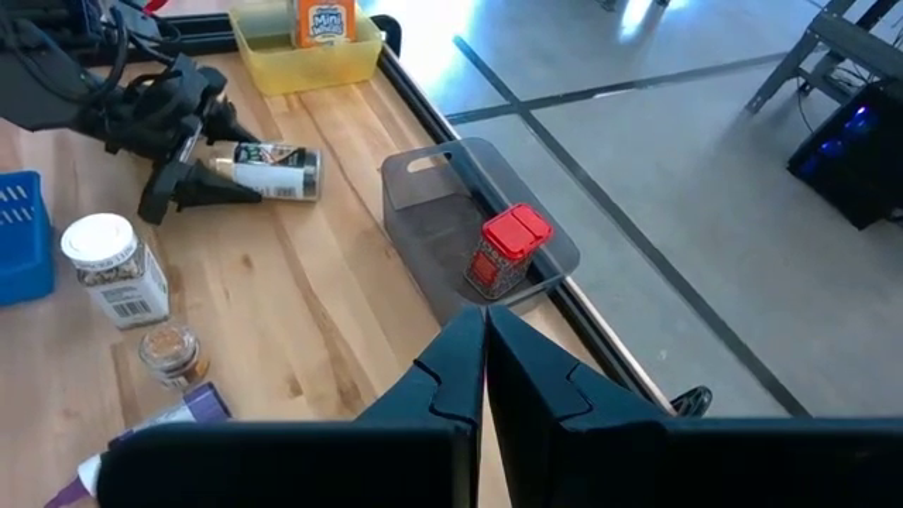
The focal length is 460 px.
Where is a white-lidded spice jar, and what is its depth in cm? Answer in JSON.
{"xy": [114, 261], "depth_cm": 33.1}
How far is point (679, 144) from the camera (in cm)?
231.3
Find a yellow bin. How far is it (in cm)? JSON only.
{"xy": [287, 69], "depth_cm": 59.9}
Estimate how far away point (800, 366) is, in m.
1.628
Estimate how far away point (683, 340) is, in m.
1.594
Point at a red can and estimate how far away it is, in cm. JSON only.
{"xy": [515, 230], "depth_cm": 44.4}
